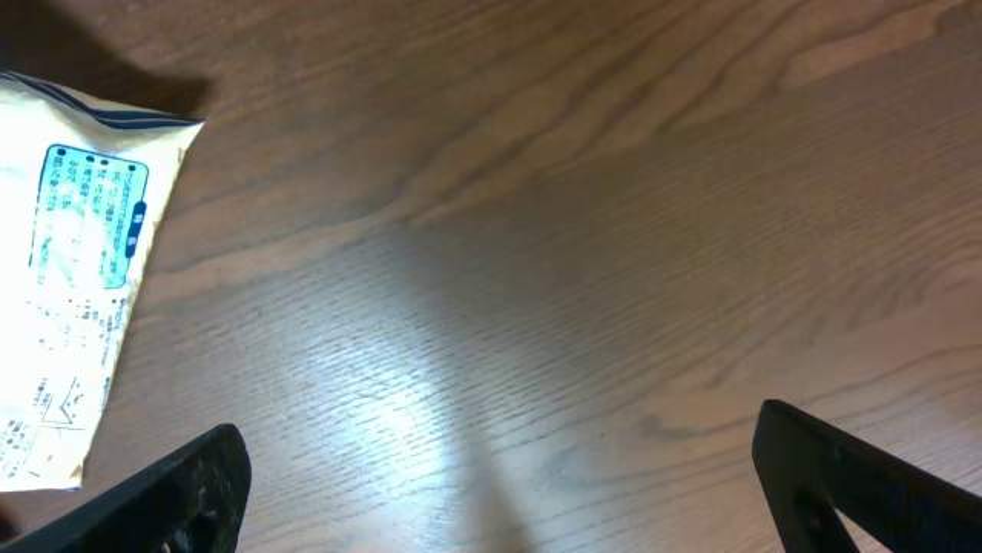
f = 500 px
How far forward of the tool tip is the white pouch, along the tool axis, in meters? roughly 0.118 m
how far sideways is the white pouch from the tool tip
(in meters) 0.181 m to the left
